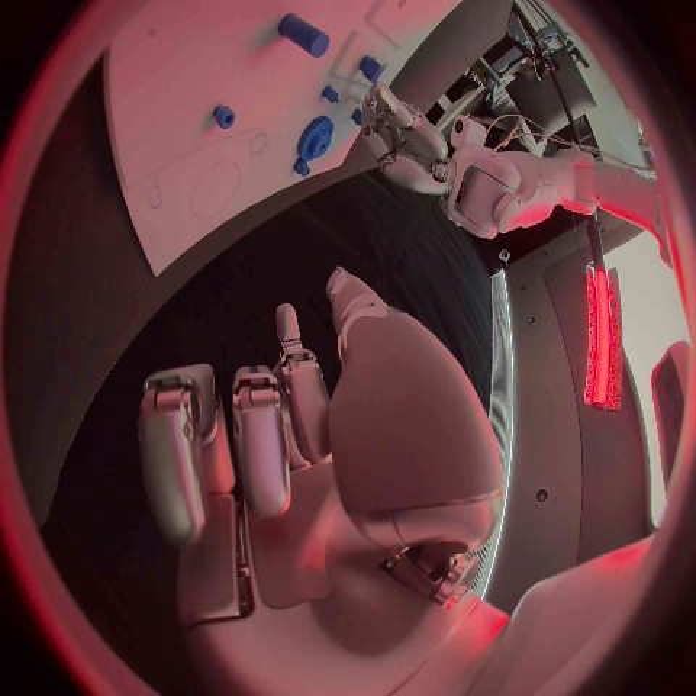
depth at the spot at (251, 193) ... 8.7 inches
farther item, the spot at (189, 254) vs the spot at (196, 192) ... the spot at (189, 254)
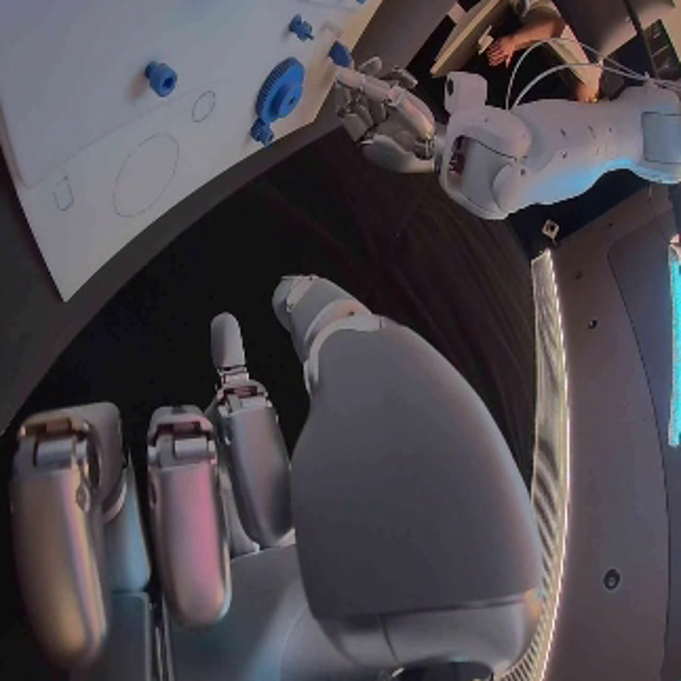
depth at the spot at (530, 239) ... 107.3 inches
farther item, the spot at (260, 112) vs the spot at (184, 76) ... the spot at (260, 112)
